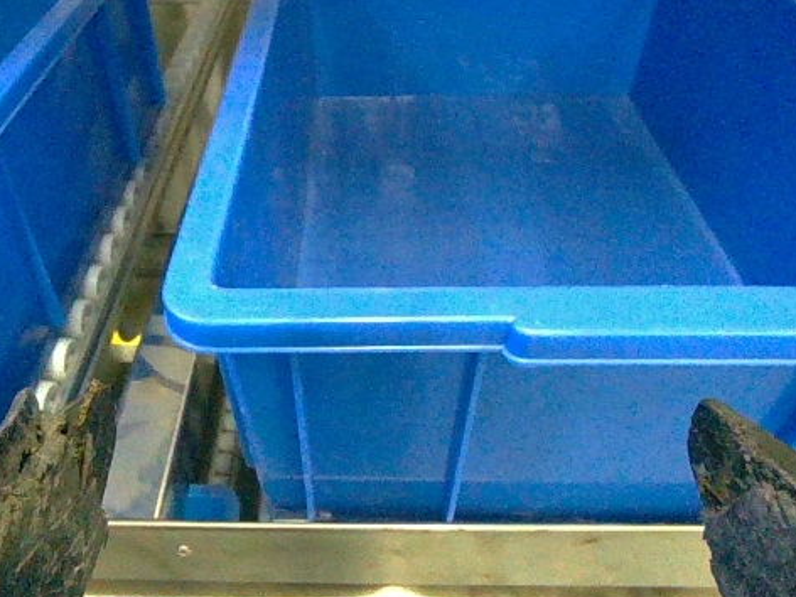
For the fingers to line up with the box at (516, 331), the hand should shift 46 millimeters right.
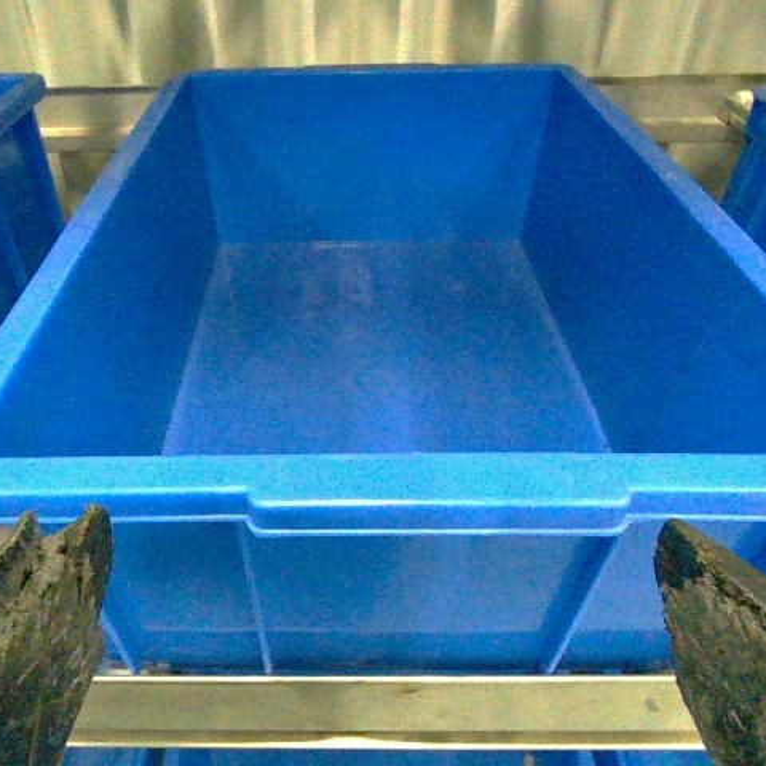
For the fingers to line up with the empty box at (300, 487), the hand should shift 18 millimeters left.
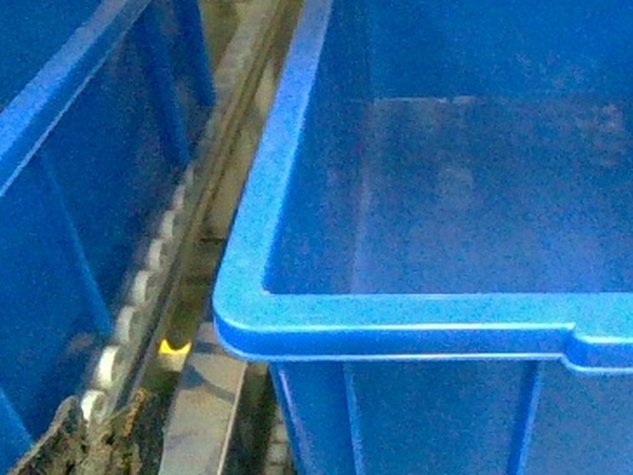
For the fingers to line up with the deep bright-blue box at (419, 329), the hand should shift 2 millimeters left.
